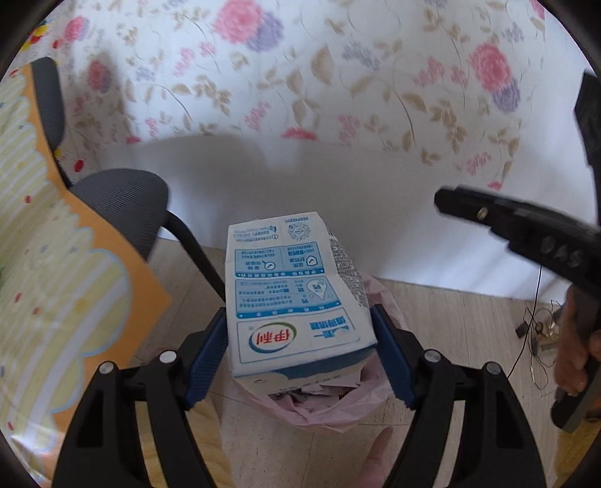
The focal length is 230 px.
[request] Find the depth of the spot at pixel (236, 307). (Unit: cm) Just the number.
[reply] 10.4
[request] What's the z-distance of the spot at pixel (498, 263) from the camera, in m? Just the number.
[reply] 0.566
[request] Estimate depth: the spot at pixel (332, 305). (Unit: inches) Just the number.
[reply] 4.2
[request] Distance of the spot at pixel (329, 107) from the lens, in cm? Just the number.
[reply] 37.8
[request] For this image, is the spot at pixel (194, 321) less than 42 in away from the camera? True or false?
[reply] true
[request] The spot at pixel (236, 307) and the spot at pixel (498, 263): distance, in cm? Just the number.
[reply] 83.6
